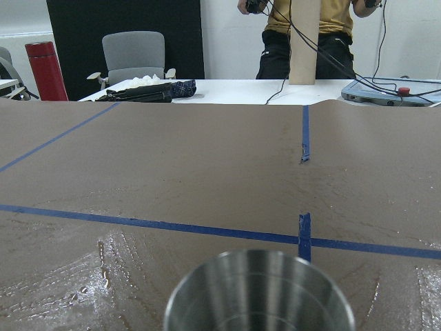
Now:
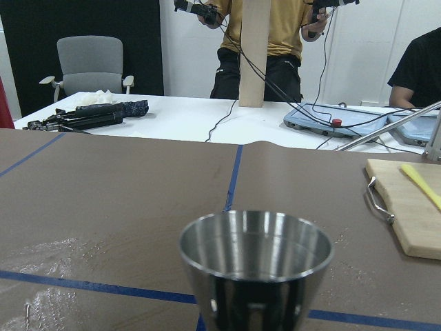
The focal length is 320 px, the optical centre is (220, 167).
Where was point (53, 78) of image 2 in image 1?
[99, 74]
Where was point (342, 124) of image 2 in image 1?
[411, 92]
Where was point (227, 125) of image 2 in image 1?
[279, 101]
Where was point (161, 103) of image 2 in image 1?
[208, 85]
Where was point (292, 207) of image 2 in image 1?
[381, 155]
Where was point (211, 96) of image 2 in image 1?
[258, 78]
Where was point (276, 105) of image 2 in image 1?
[330, 82]
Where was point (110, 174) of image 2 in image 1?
[171, 132]
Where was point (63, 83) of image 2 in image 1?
[108, 78]
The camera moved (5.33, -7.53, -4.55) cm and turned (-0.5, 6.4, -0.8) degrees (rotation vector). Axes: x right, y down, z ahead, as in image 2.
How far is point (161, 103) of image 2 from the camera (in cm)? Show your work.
Match in image 1: (208, 85)
Lens distortion: small
Without the rotation = (208, 85) rotated by (0.5, -6.4, 0.8) degrees = (173, 81)
Disparity in y = 81 − 103 = -22 px
Pixels from centre = 81 − 167 = -86 px
Depth = (focal length × move down − pixels from centre × move ahead) ÷ disparity = (320 × (-7.53) − (-86) × (-4.55)) ÷ (-22) = (-2409.6 − 391.3) ÷ (-22) = -2800.9 ÷ (-22) = 127.3 cm
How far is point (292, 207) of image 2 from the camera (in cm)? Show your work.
Match in image 1: (381, 155)
Lens distortion: small
Without the rotation = (381, 155) rotated by (0.5, -6.4, 0.8) degrees = (339, 155)
Disparity in y = 155 − 207 = -52 px
Pixels from centre = 155 − 167 = -12 px
Depth = (focal length × move down − pixels from centre × move ahead) ÷ disparity = (320 × (-7.53) − (-12) × (-4.55)) ÷ (-52) = (-2409.6 − 54.6) ÷ (-52) = -2464.2 ÷ (-52) = 47.4 cm
